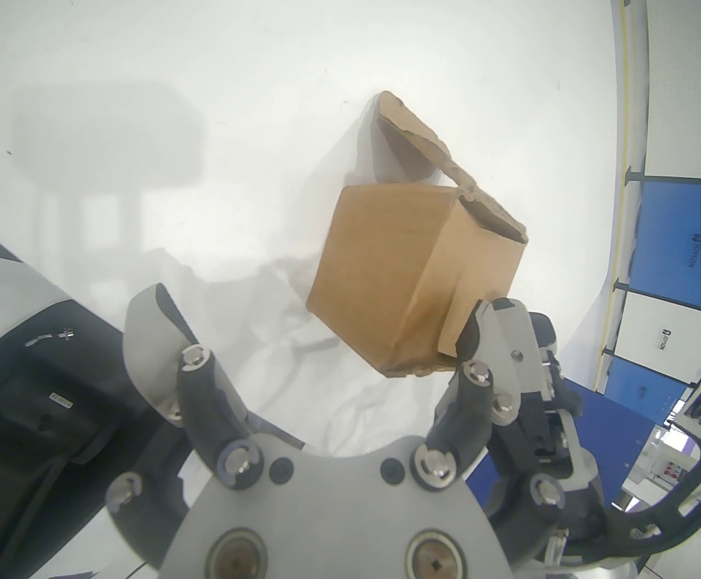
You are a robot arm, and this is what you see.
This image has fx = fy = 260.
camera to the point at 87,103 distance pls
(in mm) 94
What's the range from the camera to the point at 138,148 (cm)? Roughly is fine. 11
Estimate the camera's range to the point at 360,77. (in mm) 147
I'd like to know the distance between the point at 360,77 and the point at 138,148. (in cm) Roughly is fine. 12
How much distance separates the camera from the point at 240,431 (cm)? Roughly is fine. 7
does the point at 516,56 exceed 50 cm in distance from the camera no
